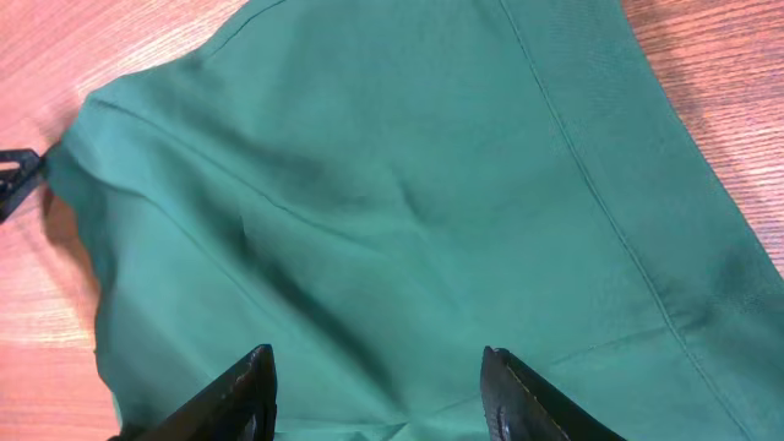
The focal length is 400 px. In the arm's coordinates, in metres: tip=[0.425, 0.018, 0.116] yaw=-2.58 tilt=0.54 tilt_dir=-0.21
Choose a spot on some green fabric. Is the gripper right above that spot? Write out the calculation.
Green fabric: at (398, 185)
Where the gripper would land: (482, 274)
Gap right in the image ≈ -0.048 m
Gap up in the image ≈ 0.046 m
Image right, in the arm's axes = (cos(yaw), sin(yaw)) = (cos(-2.58), sin(-2.58)) = (-0.846, -0.533)
Image up, in the arm's axes = (-sin(yaw), cos(yaw)) = (0.533, -0.846)
Move = gap right · image right + gap up · image up = -0.048 · (-0.846, -0.533) + 0.046 · (0.533, -0.846) = (0.065, -0.013) m
New position = tip + move = (0.425, 0.018) + (0.065, -0.013) = (0.490, 0.005) m
Length of the move = √(0.065² + (-0.013)²) = 0.066 m
Lined up (within 0.02 m)? 0.066 ≥ 0.02, so no
